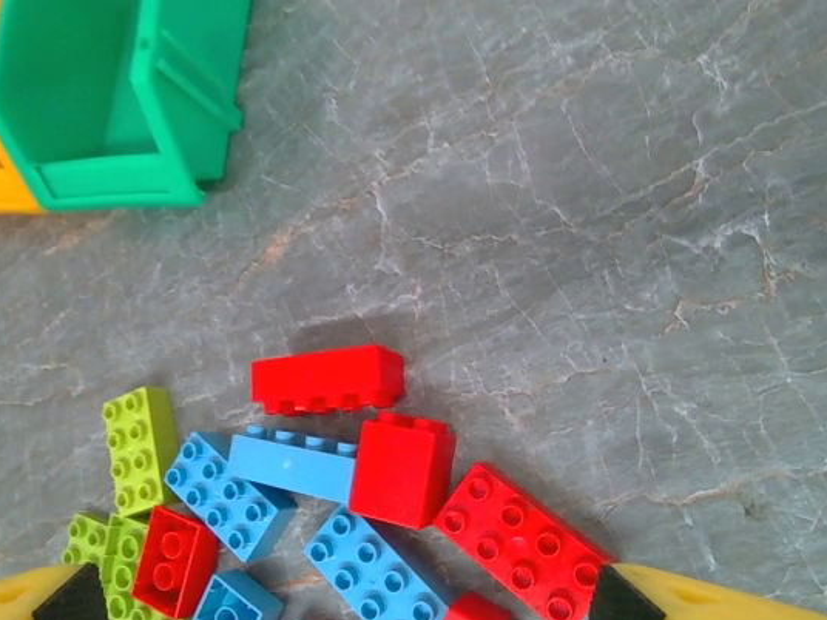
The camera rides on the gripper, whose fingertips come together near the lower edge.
Input: left/right + up/down from the gripper axis to the green container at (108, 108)
Give it in inches.
Output: left 6.0 in / up 2.1 in
Input: fingers to the blue lego how far
Give it in inches.
Output: approximately 6.4 in
Input: Camera-to-green container range? Give it in inches.
Output: approximately 15.3 in
